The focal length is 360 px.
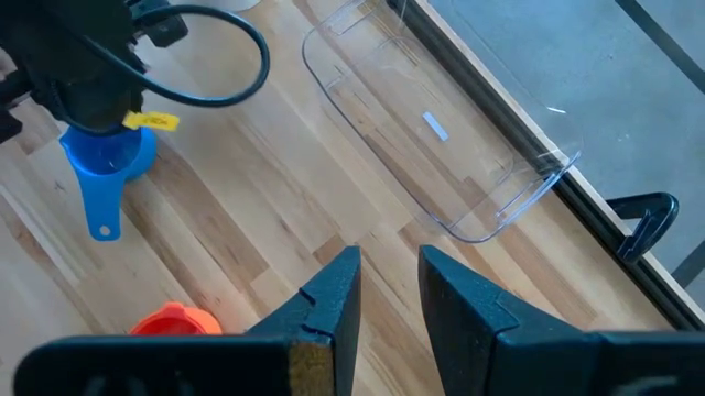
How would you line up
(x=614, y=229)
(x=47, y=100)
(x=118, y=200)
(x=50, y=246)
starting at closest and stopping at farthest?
(x=47, y=100)
(x=118, y=200)
(x=50, y=246)
(x=614, y=229)

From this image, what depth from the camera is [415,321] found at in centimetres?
40.7

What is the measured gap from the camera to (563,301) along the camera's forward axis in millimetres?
422

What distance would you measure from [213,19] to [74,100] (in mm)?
243

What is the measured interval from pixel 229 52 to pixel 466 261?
1.250ft

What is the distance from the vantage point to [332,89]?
0.438m

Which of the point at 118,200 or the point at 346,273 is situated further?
the point at 118,200

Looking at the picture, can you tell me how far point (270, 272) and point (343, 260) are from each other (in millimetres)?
330

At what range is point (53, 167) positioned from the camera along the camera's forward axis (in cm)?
40.0

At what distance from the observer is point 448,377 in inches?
3.19

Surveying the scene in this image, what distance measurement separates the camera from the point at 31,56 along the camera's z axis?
0.654 ft

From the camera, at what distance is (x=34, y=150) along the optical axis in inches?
15.79

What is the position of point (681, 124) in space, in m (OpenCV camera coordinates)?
(1.251, -0.291, 1.378)

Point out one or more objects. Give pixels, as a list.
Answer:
- clear basket [429,131]

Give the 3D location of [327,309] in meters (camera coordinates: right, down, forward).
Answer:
(-0.006, 0.020, 0.066)

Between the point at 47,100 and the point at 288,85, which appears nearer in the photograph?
the point at 47,100

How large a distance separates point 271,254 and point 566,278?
1.148 ft

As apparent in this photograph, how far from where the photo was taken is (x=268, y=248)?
40.6 cm
